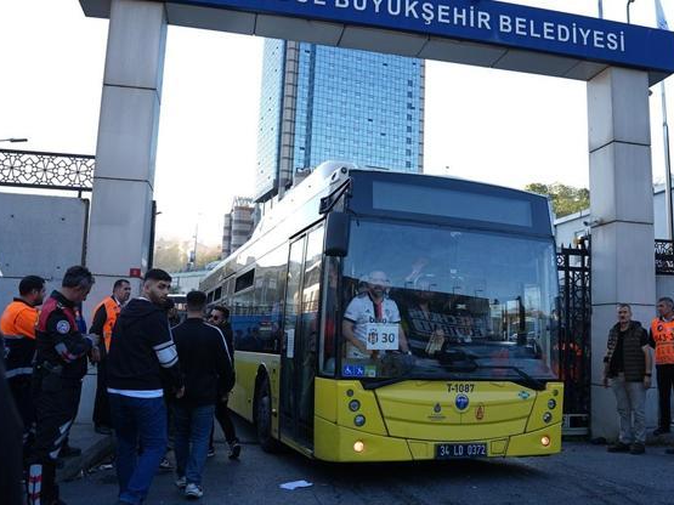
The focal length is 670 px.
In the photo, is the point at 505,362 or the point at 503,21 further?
the point at 503,21

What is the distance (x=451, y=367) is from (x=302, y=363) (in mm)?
1715

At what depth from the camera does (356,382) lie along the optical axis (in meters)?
6.49

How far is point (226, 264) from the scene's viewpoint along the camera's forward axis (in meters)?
14.5

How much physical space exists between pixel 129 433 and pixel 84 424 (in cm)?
410

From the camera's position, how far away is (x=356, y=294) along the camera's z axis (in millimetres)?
6767

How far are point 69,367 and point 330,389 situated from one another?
2407 mm

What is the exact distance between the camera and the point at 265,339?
9.56 meters

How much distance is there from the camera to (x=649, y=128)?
37.5 ft

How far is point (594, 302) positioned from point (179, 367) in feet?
25.8

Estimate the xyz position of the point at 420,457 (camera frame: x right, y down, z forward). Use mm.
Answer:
(823, 2006, 6506)

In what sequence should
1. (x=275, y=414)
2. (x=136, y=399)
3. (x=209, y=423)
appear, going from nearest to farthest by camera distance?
(x=136, y=399), (x=209, y=423), (x=275, y=414)

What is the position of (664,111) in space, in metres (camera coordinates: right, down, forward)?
(12.23, -5.28, 24.50)

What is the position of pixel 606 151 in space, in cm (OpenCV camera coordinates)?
(463, -174, 1132)

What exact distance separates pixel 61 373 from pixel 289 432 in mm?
3094

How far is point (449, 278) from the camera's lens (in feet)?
22.9

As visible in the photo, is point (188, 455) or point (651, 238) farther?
point (651, 238)

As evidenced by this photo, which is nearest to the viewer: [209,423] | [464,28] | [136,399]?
[136,399]

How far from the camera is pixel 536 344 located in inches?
283

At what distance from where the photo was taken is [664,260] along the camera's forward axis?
1237cm

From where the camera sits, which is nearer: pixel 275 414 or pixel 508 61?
pixel 275 414

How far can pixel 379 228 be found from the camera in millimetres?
6959

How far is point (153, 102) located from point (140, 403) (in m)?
5.82
